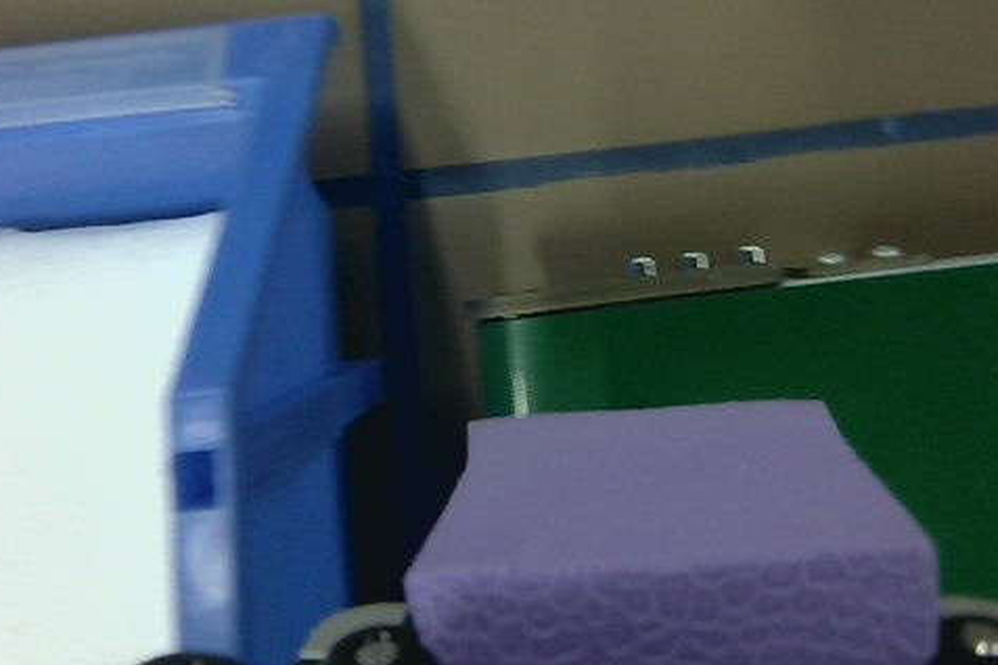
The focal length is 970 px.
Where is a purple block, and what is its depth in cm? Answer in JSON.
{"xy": [681, 555], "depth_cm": 11.6}
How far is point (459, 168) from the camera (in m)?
0.324
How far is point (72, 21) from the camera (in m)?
0.328
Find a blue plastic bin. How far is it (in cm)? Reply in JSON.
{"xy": [178, 122], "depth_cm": 27.5}
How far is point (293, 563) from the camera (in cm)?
23.0
